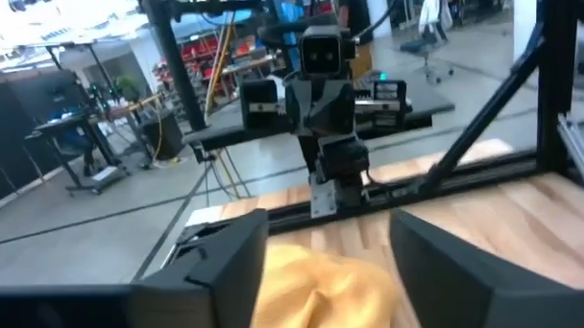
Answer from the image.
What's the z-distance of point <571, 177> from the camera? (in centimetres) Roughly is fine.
Somewhere near 56 cm.
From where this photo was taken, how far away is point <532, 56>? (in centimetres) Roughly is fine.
47 cm from the camera.
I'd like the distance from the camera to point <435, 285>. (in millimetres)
75 mm.
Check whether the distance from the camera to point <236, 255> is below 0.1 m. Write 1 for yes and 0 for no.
1
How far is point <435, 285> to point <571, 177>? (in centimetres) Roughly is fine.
I'd say 68 cm.
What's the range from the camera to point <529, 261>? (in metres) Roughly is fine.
Close to 0.45 m.
